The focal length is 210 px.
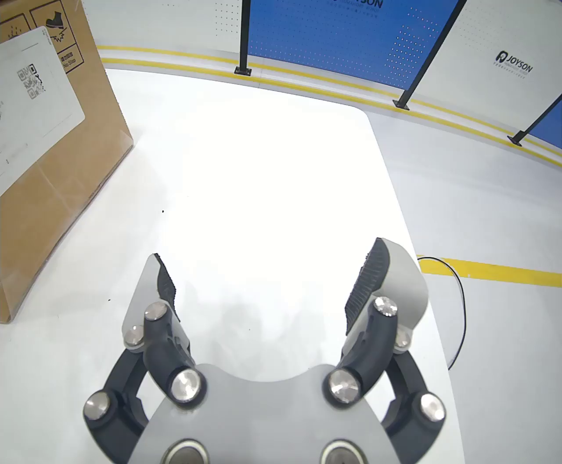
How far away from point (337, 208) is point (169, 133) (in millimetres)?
245

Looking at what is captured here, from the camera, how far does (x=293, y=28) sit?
158.6 centimetres

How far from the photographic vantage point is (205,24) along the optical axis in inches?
64.51

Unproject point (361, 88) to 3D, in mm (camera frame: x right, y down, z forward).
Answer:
(807, -1341, 1895)

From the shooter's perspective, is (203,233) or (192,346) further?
(203,233)

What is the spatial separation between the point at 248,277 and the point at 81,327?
135 mm

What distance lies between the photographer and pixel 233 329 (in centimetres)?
17.6

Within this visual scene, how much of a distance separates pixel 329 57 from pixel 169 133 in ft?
6.853

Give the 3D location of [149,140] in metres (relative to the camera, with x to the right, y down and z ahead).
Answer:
(-0.165, -0.120, 0.272)

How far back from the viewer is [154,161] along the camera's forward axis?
254 mm

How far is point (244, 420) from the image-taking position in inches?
2.01

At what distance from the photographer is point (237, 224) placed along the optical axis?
22.5 centimetres

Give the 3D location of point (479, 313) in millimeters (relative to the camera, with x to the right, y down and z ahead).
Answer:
(837, 328, 812)

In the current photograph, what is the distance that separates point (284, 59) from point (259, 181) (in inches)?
83.46

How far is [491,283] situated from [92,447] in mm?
1363

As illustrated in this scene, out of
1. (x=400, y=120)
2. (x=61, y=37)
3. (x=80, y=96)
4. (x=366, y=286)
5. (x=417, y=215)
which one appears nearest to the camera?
(x=366, y=286)

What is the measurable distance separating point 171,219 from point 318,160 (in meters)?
0.204

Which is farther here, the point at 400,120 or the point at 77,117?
the point at 400,120

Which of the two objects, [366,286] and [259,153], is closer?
[366,286]

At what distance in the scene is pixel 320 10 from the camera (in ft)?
4.806

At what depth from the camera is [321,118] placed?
0.353 metres

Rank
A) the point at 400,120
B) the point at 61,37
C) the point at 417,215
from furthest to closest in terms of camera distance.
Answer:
the point at 400,120
the point at 417,215
the point at 61,37

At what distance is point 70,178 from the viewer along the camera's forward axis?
0.183 meters
